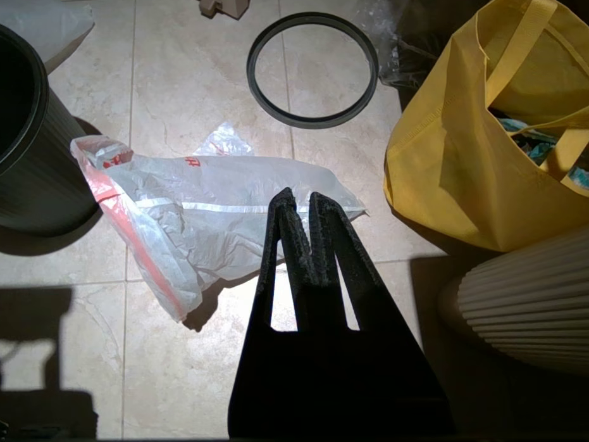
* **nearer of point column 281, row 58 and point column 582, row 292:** Point column 582, row 292
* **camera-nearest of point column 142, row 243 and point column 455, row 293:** Point column 142, row 243
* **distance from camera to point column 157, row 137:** 75 cm
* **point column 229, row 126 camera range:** 71 cm
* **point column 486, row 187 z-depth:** 53 cm
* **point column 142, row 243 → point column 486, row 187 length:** 43 cm
